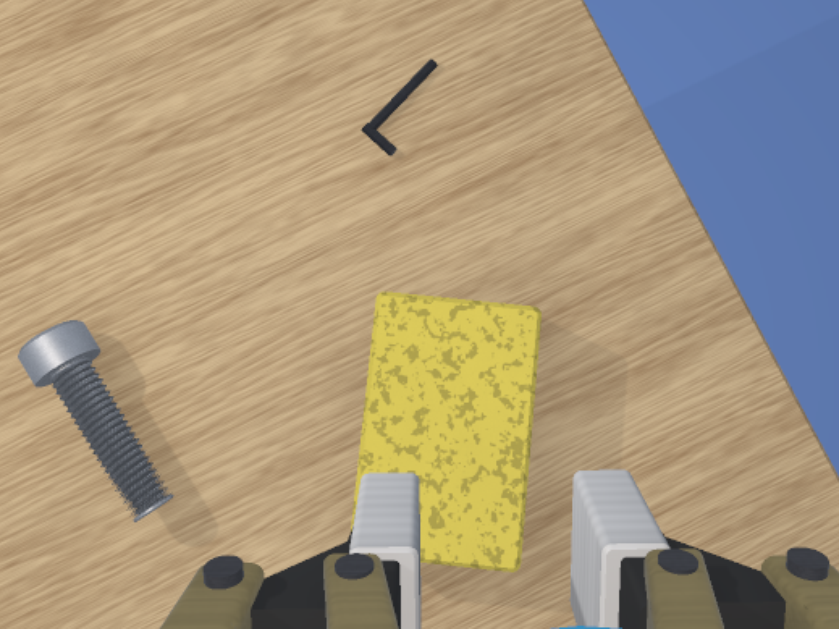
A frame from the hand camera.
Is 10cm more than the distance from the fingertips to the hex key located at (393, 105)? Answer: No
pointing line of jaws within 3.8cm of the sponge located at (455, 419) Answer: No
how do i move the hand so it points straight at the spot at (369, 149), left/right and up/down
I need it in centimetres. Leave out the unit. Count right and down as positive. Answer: -3.7, -3.7
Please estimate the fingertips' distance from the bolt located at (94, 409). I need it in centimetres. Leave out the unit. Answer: 29.1
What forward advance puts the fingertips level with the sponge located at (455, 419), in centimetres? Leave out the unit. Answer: 21.3
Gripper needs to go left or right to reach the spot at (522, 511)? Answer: right
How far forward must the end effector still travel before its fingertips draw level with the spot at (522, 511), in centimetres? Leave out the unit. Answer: 20.2
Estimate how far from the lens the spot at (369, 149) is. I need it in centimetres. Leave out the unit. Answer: 40.2
